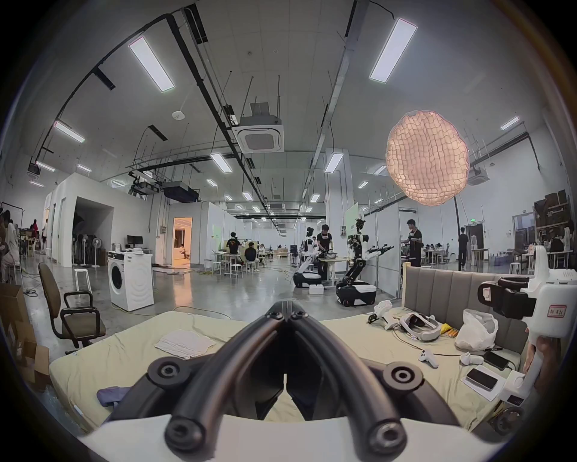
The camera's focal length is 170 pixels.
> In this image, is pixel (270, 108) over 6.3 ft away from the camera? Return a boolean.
true
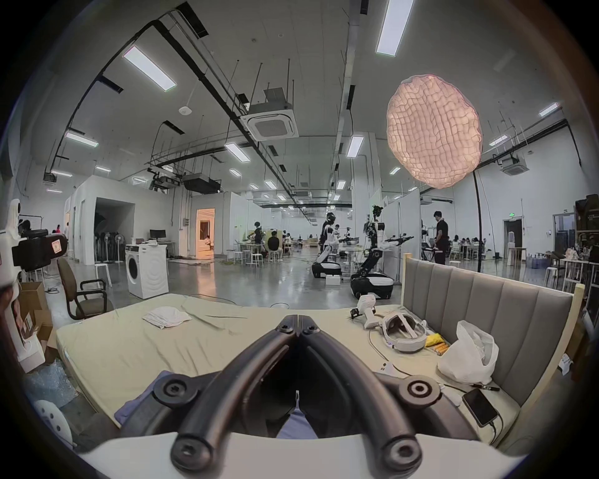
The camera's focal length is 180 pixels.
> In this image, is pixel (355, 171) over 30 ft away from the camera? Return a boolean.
false
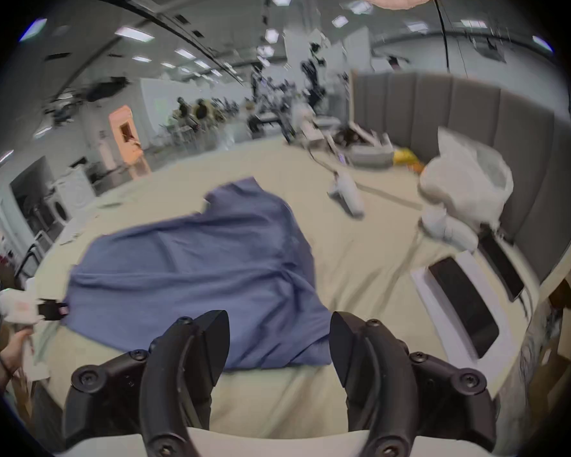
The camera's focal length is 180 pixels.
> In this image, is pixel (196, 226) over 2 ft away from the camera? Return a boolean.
false
